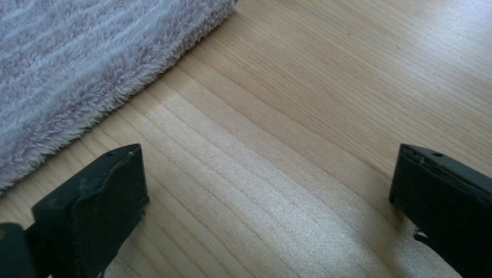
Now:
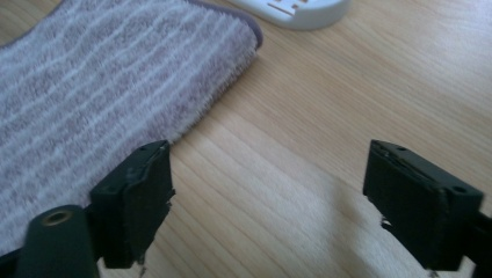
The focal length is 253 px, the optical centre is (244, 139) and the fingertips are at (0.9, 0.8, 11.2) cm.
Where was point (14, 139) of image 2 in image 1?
out of view
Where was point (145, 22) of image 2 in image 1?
out of view
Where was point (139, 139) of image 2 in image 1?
[92, 84]
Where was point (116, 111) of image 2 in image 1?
[67, 55]
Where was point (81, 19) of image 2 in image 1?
out of view
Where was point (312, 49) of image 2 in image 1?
[296, 8]
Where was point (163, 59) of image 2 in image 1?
[128, 4]
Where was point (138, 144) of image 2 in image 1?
[90, 89]
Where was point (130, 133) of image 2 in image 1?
[80, 77]
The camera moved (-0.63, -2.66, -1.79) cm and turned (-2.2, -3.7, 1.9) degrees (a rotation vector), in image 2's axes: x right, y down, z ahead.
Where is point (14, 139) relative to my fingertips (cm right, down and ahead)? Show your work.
In image 1: out of view, so can't triangulate
Depth by eye ~ 14.0 cm
Right of the camera ~ -12.9 cm
Down from the camera ~ 0.0 cm
From the fingertips = (right, down, depth) - fingertips = (-12.9, 0.0, 14.0) - (0.9, 0.8, 11.2) = (-13.8, -0.8, 2.8) cm
Between the fingers? no
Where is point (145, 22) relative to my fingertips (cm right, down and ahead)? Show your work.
In image 1: out of view, so can't triangulate
Depth by eye ~ 15.7 cm
Right of the camera ~ -6.2 cm
Down from the camera ~ -7.4 cm
From the fingertips = (right, down, depth) - fingertips = (-6.2, -7.4, 15.7) - (0.9, 0.8, 11.2) = (-7.1, -8.2, 4.5) cm
Between the fingers? no
